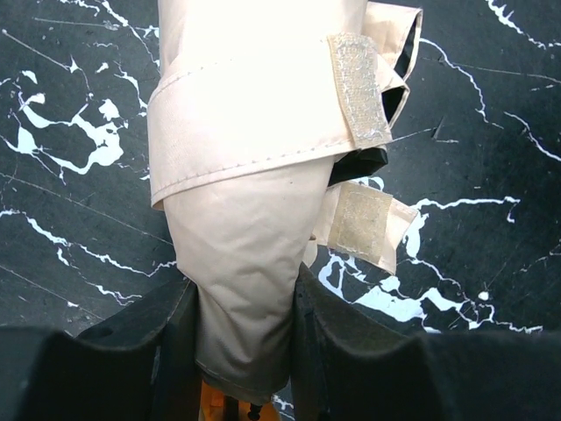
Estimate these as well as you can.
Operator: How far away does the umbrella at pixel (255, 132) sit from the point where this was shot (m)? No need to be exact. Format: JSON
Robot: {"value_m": 0.09}
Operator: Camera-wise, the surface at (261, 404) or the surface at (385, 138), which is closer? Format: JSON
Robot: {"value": "surface at (385, 138)"}
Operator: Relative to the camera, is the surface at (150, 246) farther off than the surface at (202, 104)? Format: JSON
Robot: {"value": true}
